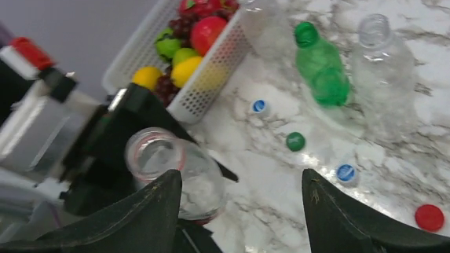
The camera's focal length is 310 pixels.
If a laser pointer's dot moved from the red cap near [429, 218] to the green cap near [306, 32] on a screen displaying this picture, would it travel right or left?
Left
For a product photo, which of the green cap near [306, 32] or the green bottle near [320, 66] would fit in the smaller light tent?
The green cap
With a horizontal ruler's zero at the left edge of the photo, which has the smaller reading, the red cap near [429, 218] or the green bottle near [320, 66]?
The green bottle
